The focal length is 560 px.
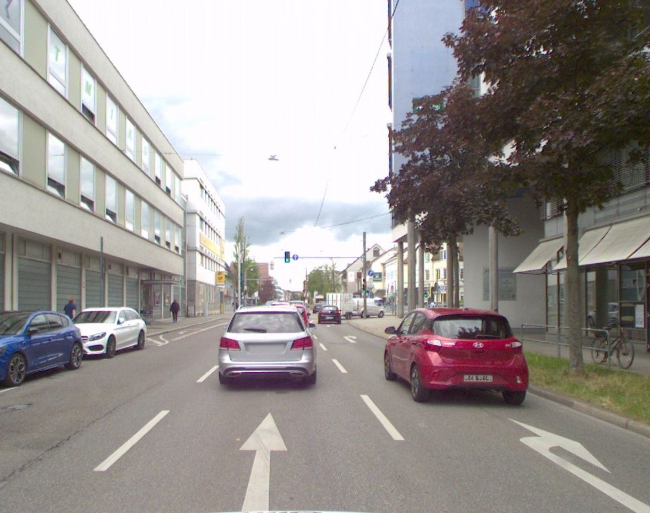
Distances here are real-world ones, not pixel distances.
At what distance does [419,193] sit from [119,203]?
16.7m

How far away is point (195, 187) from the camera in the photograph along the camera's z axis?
53596 millimetres

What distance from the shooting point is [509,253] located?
30793 mm

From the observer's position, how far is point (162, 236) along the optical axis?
39.1 meters

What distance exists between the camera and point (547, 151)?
34.8 ft

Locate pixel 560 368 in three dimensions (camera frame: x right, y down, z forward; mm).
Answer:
(4674, 2266, 11831)

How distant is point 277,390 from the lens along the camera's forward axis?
31.3 feet

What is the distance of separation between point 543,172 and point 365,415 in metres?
6.66

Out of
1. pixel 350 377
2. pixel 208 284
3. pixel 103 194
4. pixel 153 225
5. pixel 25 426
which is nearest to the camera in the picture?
pixel 25 426

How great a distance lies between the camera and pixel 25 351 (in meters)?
10.5

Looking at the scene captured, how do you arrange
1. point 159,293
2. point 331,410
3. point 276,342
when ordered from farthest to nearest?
point 159,293
point 276,342
point 331,410

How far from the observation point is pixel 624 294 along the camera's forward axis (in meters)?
23.0

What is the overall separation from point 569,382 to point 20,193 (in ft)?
54.4

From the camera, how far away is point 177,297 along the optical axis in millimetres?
47690

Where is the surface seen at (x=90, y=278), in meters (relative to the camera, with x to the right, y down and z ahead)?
(-11.62, 1.09, 26.64)

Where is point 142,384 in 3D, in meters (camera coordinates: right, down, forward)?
(-3.46, 2.37, 10.12)

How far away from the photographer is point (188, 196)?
175 feet

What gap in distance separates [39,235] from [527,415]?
17525 mm

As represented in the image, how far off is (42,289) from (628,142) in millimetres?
19780

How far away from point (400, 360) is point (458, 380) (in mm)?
2077

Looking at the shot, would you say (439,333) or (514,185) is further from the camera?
(514,185)

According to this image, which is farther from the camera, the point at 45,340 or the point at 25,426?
the point at 45,340

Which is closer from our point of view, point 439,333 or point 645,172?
point 439,333
